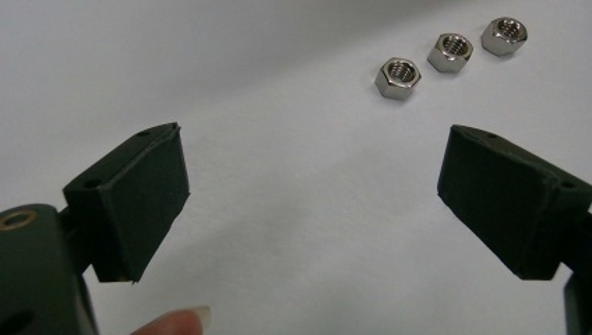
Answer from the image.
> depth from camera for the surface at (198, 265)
135 millimeters
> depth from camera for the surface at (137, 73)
177 millimeters
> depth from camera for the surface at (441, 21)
205 millimeters
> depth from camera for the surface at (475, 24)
205 millimeters
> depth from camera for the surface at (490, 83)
185 millimeters
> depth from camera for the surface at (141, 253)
75 millimeters
